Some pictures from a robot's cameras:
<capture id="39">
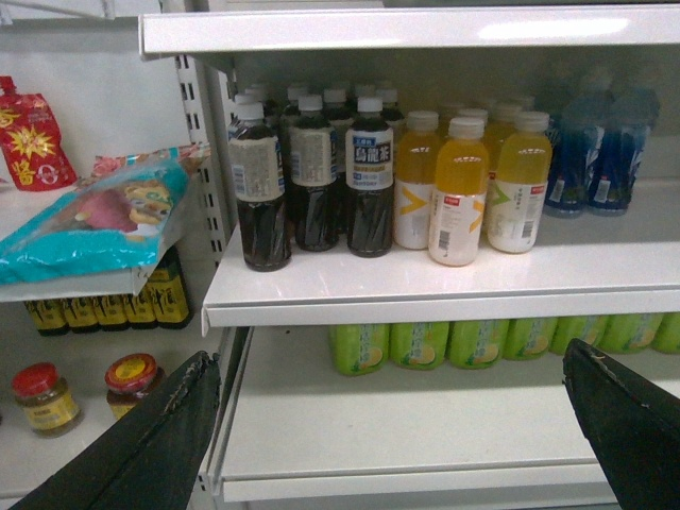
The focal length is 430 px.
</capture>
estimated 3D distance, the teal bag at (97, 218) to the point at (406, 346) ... 50cm
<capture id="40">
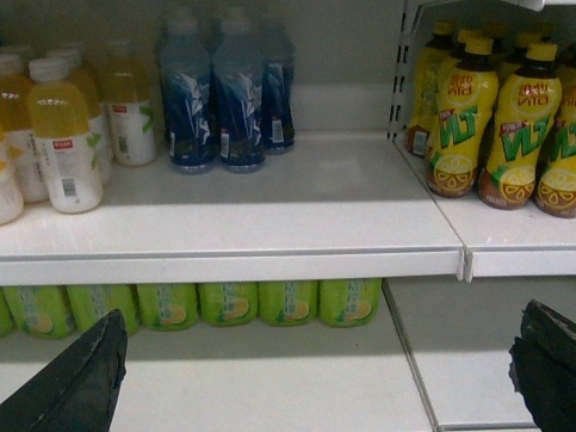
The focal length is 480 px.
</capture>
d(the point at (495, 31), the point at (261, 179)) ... 38cm
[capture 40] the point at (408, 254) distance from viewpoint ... 54cm
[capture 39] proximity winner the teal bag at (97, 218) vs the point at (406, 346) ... the teal bag at (97, 218)
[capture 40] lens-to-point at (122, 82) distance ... 66cm
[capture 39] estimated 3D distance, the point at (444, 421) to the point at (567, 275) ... 29cm
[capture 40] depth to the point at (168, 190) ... 66cm
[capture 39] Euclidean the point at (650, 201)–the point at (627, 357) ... 29cm
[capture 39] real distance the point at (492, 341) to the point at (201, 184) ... 59cm
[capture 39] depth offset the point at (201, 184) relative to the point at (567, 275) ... 25cm
